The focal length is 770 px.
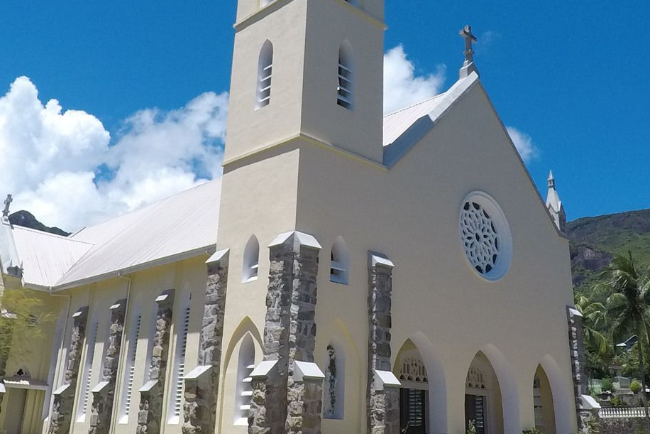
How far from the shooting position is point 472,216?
2592cm

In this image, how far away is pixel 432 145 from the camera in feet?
80.8

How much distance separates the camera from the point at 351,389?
2031cm

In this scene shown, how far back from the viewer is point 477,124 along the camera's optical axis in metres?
26.8

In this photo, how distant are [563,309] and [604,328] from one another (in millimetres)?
28670

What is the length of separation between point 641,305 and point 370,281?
89.3 ft

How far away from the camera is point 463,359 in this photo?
23571 millimetres

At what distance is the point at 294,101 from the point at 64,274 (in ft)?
62.3

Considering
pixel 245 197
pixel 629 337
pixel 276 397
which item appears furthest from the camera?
pixel 629 337

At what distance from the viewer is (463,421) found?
75.5 feet

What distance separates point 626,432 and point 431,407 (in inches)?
915

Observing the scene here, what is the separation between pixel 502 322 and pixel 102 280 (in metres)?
15.4

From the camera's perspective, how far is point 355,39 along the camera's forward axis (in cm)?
2329

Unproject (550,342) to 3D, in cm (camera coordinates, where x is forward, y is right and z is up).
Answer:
(2703, 779, -428)

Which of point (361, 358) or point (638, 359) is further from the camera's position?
point (638, 359)

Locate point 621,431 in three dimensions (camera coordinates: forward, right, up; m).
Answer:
(41.95, 15.79, -11.36)

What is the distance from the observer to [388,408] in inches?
767

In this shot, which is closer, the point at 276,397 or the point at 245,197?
the point at 276,397

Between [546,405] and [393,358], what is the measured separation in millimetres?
9296

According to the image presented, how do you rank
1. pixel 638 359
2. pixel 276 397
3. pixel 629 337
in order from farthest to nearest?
pixel 638 359
pixel 629 337
pixel 276 397

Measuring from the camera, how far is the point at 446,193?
24.8 m

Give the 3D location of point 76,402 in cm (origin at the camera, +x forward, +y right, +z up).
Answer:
(2993, -945, -701)

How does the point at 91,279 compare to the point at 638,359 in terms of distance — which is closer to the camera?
the point at 91,279
